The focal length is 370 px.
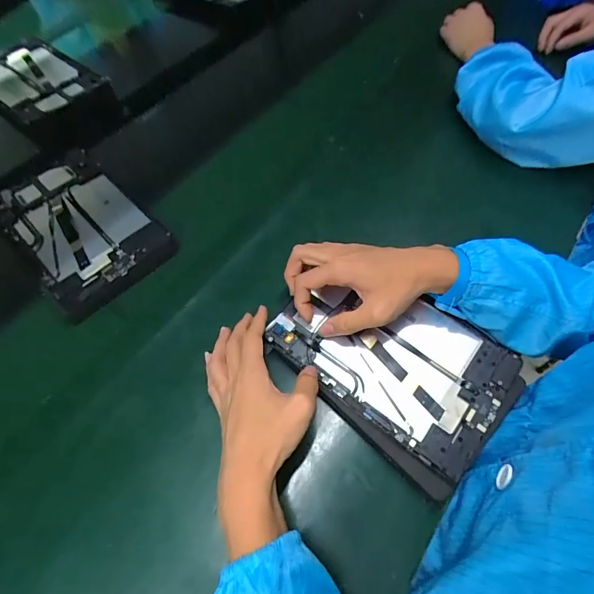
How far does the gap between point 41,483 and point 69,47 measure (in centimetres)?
121.2

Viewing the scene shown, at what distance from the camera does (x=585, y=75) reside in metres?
0.43

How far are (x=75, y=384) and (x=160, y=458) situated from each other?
0.12 meters

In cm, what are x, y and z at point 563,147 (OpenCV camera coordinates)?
(37.0, -20.6, 48.8)

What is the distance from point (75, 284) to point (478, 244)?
467 mm

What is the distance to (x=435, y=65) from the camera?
2.211ft

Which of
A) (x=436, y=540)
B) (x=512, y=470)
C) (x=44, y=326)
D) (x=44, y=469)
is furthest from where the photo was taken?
(x=44, y=326)

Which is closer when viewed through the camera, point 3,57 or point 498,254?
point 498,254

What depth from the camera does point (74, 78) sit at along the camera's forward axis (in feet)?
2.13

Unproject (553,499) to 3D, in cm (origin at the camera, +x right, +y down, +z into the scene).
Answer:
(14.5, 11.4, 19.7)

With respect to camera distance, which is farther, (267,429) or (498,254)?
(498,254)

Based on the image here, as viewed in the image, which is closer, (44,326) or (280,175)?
(44,326)

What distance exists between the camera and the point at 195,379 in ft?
1.38

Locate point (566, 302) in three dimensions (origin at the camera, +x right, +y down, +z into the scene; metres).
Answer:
(0.264, 0.005, 0.343)

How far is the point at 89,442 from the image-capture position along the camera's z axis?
0.38 meters

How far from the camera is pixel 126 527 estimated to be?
0.36 metres

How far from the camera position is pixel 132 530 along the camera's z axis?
0.36m

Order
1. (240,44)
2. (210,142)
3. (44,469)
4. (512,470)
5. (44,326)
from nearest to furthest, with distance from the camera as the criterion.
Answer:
(512,470)
(44,469)
(44,326)
(210,142)
(240,44)

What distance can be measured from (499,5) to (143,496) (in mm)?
1206

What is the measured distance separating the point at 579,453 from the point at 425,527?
17.5 centimetres

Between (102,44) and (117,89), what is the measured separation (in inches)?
5.82

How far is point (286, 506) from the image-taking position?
33.6cm

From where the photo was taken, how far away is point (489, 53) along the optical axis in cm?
54.9
